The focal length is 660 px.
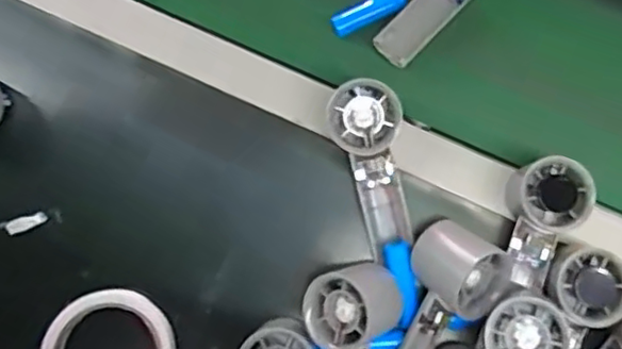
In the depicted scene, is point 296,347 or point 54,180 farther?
point 54,180

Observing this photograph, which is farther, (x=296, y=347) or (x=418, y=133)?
(x=418, y=133)

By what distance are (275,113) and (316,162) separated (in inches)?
2.15

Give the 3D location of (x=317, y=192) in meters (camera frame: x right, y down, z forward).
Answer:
(0.007, 0.014, 0.549)

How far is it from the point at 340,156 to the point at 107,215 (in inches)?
7.64

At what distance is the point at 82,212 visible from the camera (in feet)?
1.85

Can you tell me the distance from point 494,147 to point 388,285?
0.15 meters

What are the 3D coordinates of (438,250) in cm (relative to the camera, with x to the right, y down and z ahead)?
(9.8, 5.8, 50.8)

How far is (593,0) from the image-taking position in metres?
0.57

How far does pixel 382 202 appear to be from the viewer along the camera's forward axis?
0.53 meters

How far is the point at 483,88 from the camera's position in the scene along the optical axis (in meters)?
0.57

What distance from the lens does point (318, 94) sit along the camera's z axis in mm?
567

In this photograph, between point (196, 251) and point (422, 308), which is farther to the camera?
point (196, 251)

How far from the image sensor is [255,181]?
560mm

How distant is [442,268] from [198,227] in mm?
201

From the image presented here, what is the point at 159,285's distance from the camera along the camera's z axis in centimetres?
55.4

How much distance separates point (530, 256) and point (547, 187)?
0.06 m

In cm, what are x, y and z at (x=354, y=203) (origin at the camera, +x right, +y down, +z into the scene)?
(3.6, 2.3, 53.9)

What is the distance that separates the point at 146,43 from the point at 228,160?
0.404ft

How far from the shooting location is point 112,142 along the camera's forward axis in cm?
56.8

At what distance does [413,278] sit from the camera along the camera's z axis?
520 millimetres
